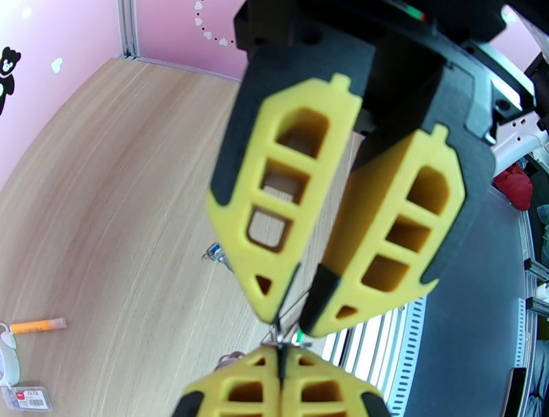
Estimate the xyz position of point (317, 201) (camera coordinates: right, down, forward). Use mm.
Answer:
(9, -3, 69)

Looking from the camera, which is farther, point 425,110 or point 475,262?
point 475,262

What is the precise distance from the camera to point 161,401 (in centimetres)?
29.8

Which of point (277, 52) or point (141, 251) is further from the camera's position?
point (141, 251)

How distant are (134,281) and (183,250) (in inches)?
3.48

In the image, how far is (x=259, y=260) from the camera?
76 mm

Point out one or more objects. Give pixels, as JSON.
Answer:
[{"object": "blue-tagged key", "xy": [216, 254]}]

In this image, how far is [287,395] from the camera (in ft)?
0.199

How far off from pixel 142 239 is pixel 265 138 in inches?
15.42

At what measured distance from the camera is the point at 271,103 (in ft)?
0.205

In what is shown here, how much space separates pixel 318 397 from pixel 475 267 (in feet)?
1.942

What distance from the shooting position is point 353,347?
387 mm

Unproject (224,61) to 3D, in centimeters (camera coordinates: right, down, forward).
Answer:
(-14.2, -38.7, 63.5)

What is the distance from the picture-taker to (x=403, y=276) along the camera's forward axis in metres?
0.073

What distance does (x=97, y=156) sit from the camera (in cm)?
44.1

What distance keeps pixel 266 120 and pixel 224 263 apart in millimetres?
363

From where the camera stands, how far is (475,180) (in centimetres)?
6.2

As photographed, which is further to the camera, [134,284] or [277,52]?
[134,284]
